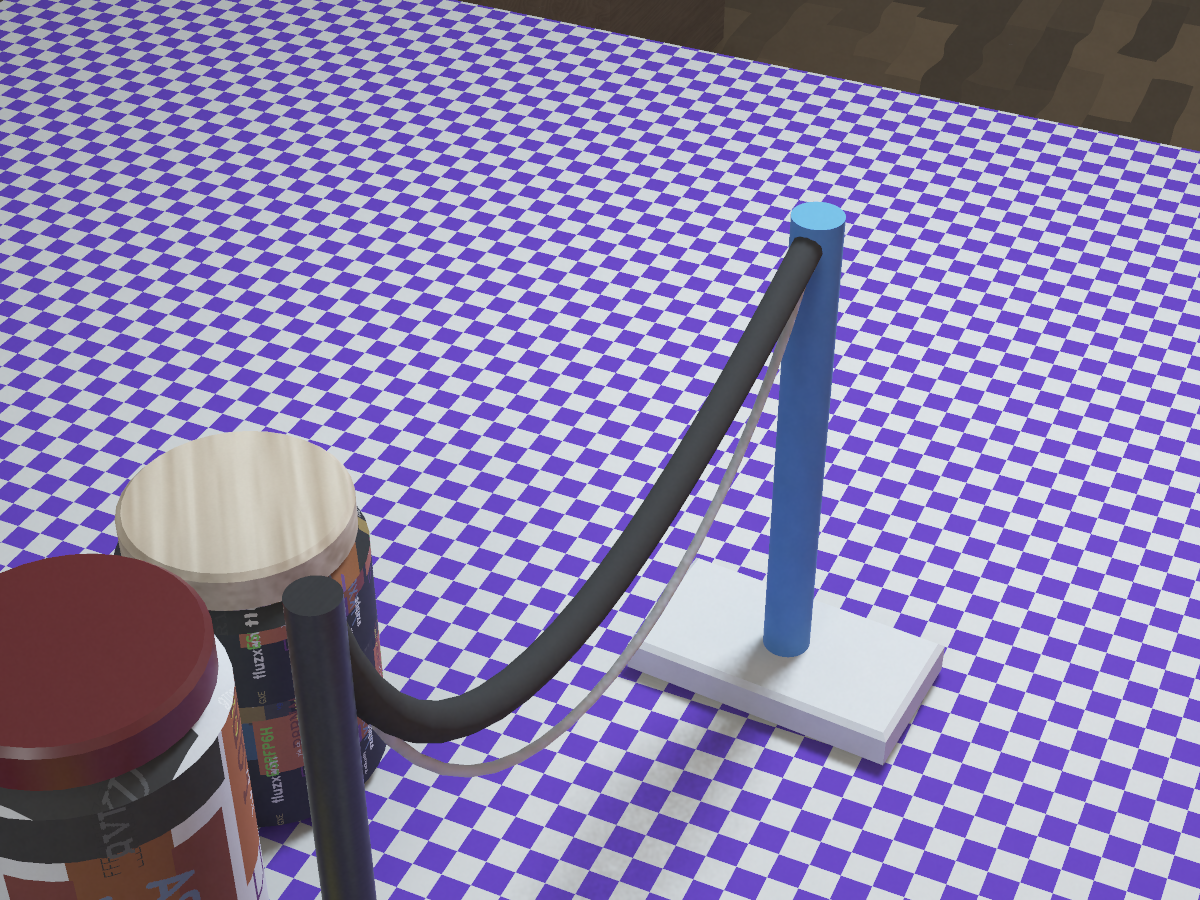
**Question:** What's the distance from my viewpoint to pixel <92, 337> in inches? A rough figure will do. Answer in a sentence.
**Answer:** I'd estimate 35 inches.

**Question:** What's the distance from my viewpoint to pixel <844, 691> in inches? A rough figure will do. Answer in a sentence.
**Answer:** I'd estimate 27 inches.

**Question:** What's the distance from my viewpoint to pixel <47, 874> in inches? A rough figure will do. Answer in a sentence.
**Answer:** I'd estimate 20 inches.

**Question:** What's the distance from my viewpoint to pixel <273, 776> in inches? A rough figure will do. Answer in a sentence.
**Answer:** I'd estimate 25 inches.

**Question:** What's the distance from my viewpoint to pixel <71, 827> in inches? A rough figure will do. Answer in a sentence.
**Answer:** I'd estimate 19 inches.

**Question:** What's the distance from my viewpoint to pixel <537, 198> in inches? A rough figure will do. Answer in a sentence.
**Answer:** I'd estimate 39 inches.

